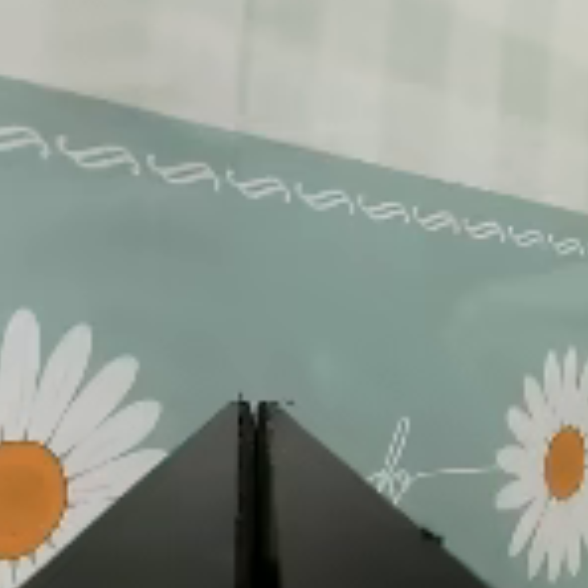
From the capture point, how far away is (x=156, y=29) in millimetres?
331

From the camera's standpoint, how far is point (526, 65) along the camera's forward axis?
47.2 centimetres

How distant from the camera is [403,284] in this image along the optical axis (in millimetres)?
421

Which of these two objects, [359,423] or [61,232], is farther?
[359,423]

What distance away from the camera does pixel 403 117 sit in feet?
1.366

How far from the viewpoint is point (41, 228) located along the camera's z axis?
12.00 inches

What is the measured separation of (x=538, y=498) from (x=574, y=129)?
0.192 metres

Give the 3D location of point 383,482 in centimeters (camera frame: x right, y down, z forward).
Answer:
(3.9, 8.2, 41.4)

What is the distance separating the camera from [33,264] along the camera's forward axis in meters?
0.303

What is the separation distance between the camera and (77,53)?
0.311 metres

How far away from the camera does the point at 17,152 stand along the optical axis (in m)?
0.299

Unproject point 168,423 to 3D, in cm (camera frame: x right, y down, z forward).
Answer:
(-4.5, 4.6, 34.0)

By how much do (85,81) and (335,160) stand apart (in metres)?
0.117

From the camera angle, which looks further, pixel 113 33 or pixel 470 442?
pixel 470 442

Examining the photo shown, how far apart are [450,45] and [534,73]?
0.211 ft

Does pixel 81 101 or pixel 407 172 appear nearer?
pixel 81 101

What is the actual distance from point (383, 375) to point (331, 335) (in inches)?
1.41

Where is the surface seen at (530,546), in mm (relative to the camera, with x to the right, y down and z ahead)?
(119, 128, 487)

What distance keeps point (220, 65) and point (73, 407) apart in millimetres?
135

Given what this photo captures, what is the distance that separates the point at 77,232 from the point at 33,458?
75 millimetres

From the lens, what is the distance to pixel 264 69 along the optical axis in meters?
0.364
